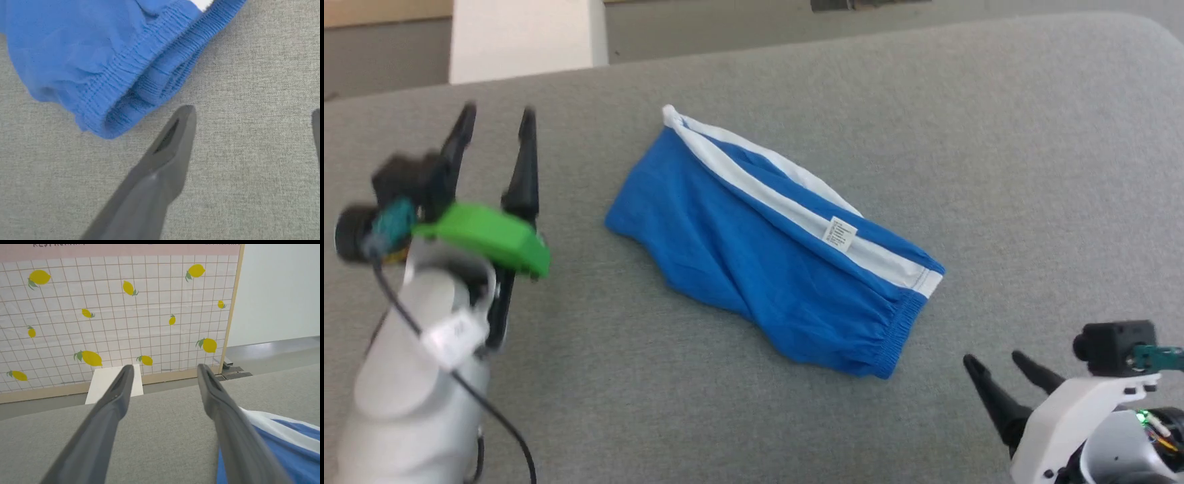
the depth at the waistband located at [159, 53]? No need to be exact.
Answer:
approximately 15 centimeters
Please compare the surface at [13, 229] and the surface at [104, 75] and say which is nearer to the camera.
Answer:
the surface at [104, 75]
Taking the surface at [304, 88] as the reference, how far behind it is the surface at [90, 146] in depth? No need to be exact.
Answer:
approximately 7 centimeters
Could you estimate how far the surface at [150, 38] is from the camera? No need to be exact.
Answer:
approximately 15 centimeters
